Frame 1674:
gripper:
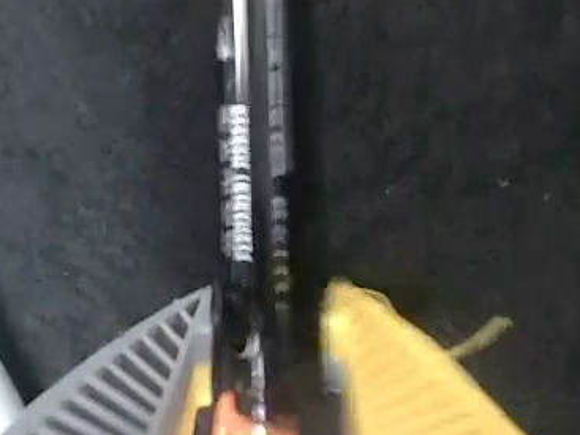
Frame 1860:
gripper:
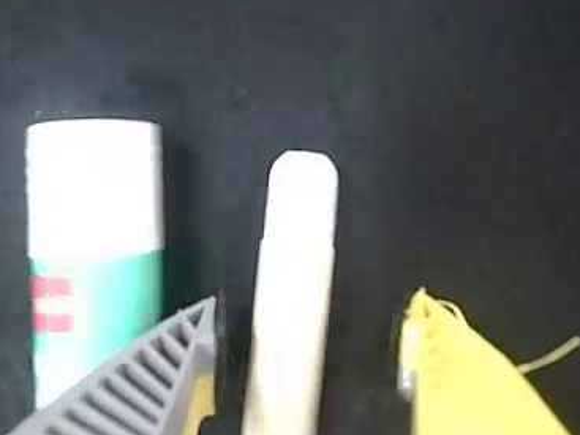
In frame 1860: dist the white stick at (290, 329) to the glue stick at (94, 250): 3.5 cm
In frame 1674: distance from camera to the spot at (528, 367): 13.0 cm
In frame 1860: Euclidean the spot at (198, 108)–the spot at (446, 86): 4.3 cm
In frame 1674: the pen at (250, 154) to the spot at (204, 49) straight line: 2.0 cm
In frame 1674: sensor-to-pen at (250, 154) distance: 11.0 cm
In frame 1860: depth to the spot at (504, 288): 12.7 cm
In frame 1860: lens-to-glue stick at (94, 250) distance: 11.3 cm
